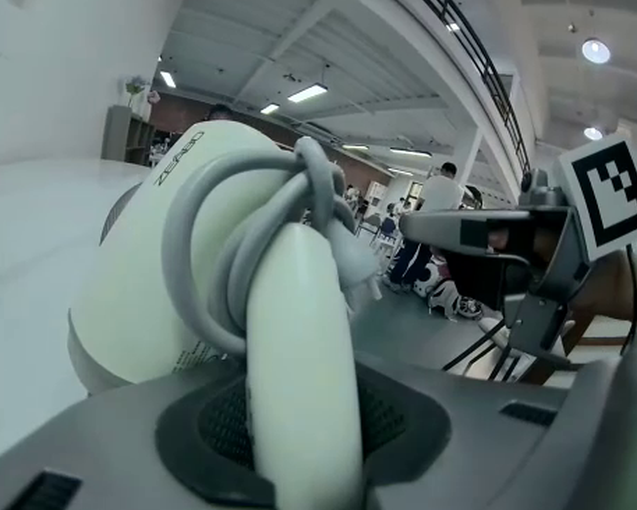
Q1. Which is nearer to us in this shot, the surface at (x=436, y=77) or the surface at (x=357, y=81)? Format: JSON
A1. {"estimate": "surface at (x=436, y=77)"}

Q2. Compute the depth of the surface at (x=363, y=92) in camera coordinates. Report lengths in meters. Format: JSON
A2. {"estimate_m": 2.95}

Q3. how about the surface at (x=428, y=261), is it farther than 1.2 m from the camera
Format: JSON
A3. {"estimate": true}

Q4. the depth at the surface at (x=356, y=99), in meters? Format: JSON
A4. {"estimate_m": 3.27}

Q5. What depth would a depth sensor at the camera report for the surface at (x=411, y=252), in meters? Format: JSON
A5. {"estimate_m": 2.27}

Q6. How far off is the surface at (x=427, y=101) from whoever took this picture, in meters? Format: JSON
A6. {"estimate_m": 2.39}

Q7. Taking depth into account, what's the distance between the surface at (x=411, y=252) and the surface at (x=436, y=77), in meters? Format: JSON
A7. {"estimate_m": 1.88}

